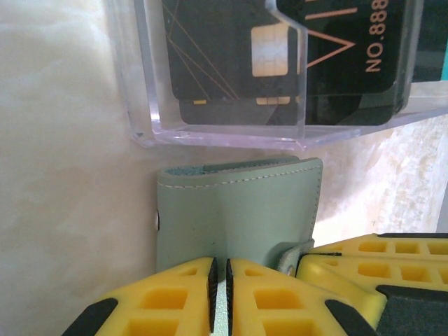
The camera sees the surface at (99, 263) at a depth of 83 millimeters.
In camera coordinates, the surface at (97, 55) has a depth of 71 millimeters.
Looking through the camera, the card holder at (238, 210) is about 93 millimeters away.
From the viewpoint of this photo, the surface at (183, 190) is 83 millimeters away.
